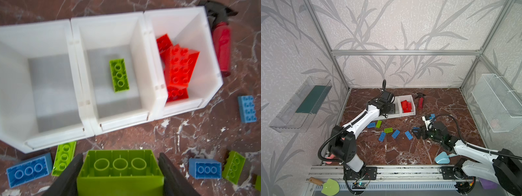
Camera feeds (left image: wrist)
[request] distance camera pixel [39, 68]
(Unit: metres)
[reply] Around 0.212 metres
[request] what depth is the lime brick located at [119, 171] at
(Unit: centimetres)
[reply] Around 8.4 centimetres
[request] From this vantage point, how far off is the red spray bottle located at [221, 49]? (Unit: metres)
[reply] Around 0.266 metres
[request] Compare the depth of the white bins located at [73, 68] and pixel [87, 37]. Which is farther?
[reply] Pixel [87, 37]
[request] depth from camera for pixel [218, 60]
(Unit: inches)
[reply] Around 10.4 inches
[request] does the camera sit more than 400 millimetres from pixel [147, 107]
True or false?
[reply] False
